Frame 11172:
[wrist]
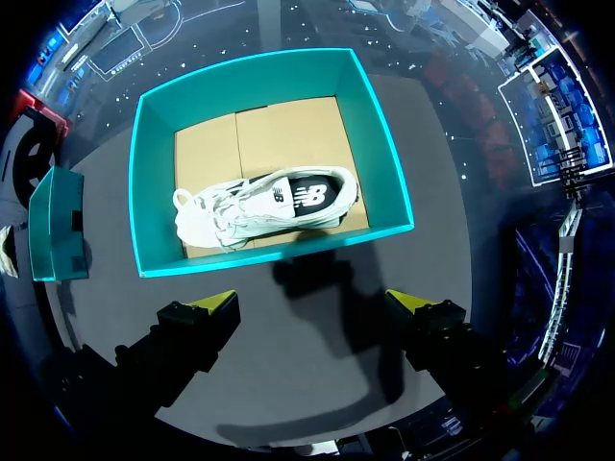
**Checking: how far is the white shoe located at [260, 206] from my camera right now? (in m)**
0.255 meters.

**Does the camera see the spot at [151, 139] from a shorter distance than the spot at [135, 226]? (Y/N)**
N.

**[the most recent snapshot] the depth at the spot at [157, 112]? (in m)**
0.257 meters.

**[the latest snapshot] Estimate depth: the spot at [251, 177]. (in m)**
0.351 meters.

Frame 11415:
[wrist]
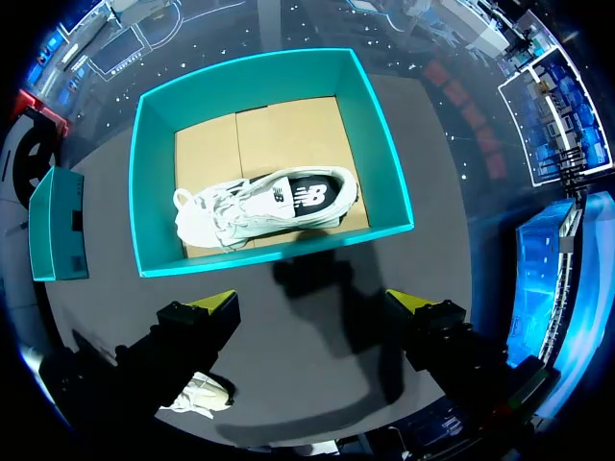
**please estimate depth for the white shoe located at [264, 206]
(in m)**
0.255 meters.

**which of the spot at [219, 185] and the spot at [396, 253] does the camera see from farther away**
The spot at [396, 253].

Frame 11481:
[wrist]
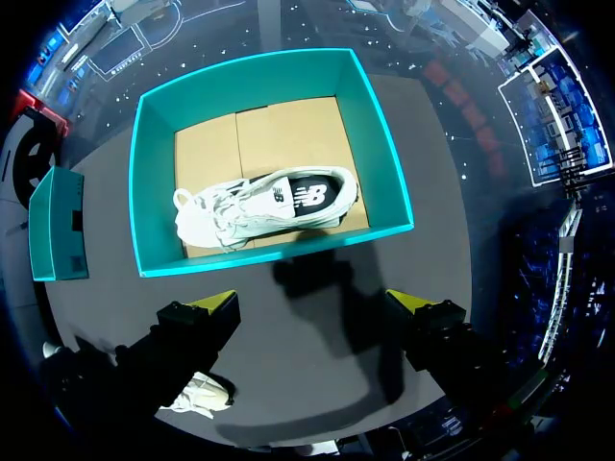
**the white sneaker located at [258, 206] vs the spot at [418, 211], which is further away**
The spot at [418, 211].

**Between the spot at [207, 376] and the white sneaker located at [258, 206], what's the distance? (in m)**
0.400 meters.

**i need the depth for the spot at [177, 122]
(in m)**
0.311 meters.

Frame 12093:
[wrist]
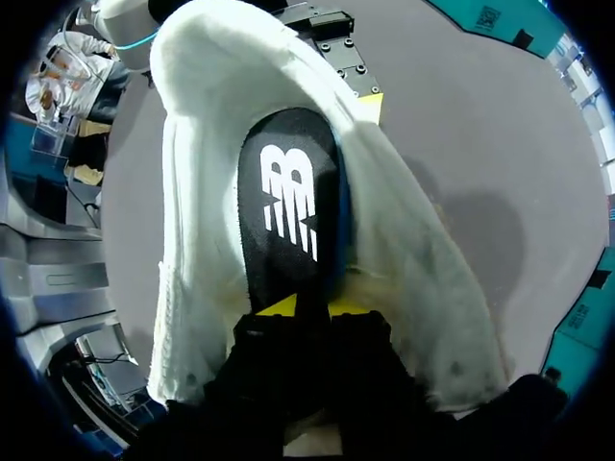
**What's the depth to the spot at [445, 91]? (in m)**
0.123 meters.

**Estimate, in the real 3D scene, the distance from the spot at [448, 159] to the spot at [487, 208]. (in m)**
0.050 meters.

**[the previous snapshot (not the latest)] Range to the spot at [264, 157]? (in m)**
0.356 meters.

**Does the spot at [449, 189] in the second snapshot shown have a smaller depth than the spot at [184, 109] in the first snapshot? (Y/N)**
N.

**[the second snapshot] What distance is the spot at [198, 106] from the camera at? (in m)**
0.293 meters.

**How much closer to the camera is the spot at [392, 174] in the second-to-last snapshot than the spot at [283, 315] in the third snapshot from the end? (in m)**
0.097 meters.

